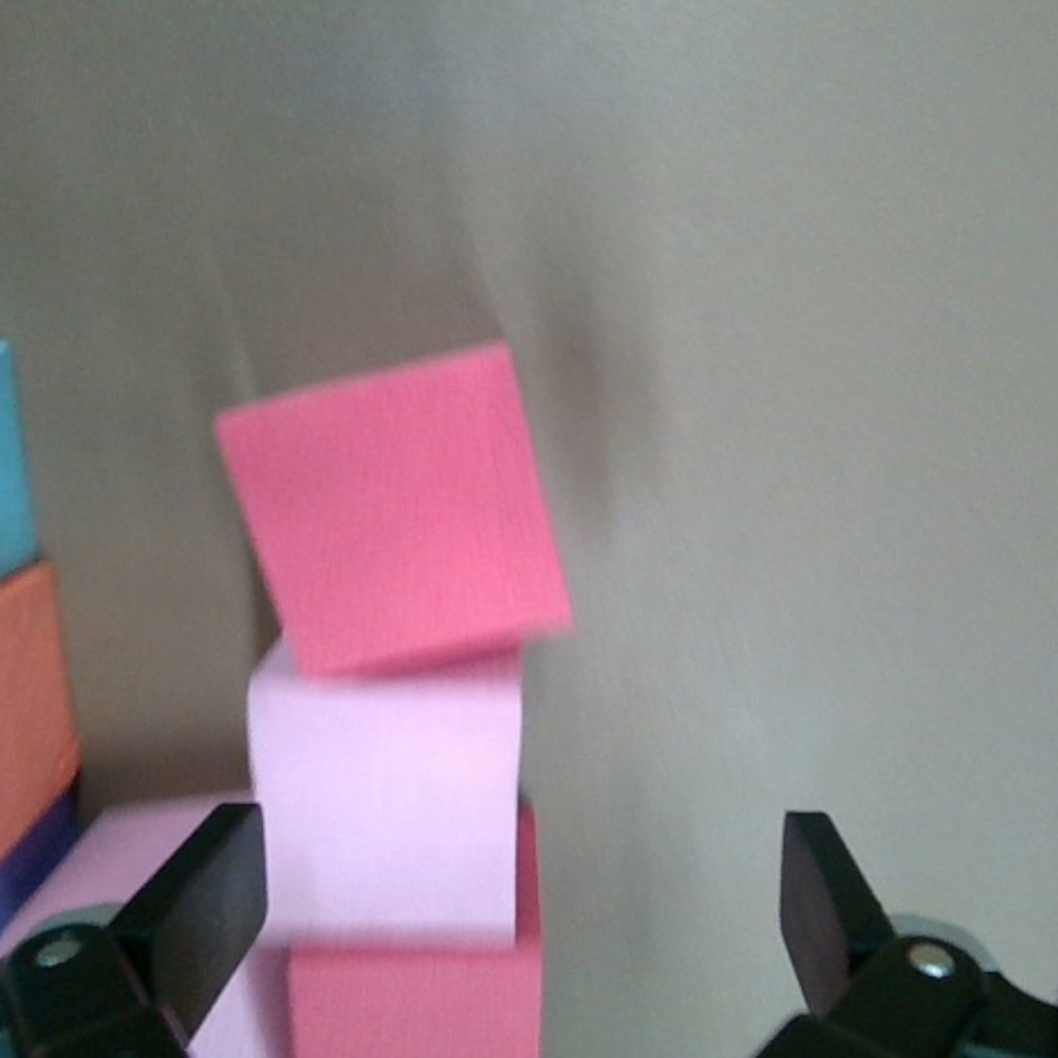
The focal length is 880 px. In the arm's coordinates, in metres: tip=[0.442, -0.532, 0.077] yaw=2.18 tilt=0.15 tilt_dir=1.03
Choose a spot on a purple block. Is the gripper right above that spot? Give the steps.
Purple block: pixel (384, 779)
Going straight down, the gripper lands at: (525, 787)
Error right in the picture ≈ -0.029 m
Error up in the picture ≈ 0.003 m
Picture right, in the arm's axes = (cos(yaw), sin(yaw)) = (cos(2.18), sin(2.18)) = (-0.572, 0.820)
Picture up, in the arm's axes = (-sin(yaw), cos(yaw)) = (-0.820, -0.572)
Move = error right × picture right + error up × picture up = -0.029 × (-0.572, 0.820) + 0.003 × (-0.820, -0.572) = (0.014, -0.025) m
Goal = tip + move = (0.442, -0.532) + (0.014, -0.025) = (0.456, -0.557) m
Length of the move = √(0.014² + (-0.025)²) = 0.029 m
Lined up (within 0.02 m)? 0.029 ≥ 0.02, so no
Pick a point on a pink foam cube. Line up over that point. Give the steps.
Pink foam cube: pixel (389, 496)
Going straight down, the gripper lands at: (525, 787)
Error right in the picture ≈ -0.024 m
Error up in the picture ≈ 0.064 m
Picture right, in the arm's axes = (cos(yaw), sin(yaw)) = (cos(2.18), sin(2.18)) = (-0.572, 0.820)
Picture up, in the arm's axes = (-sin(yaw), cos(yaw)) = (-0.820, -0.572)
Move = error right × picture right + error up × picture up = -0.024 × (-0.572, 0.820) + 0.064 × (-0.820, -0.572) = (-0.039, -0.056) m
Goal = tip + move = (0.442, -0.532) + (-0.039, -0.056) = (0.403, -0.588) m
Length of the move = √((-0.039)² + (-0.056)²) = 0.068 m
Lined up to begin with (within 0.02 m)? 0.068 ≥ 0.02, so no
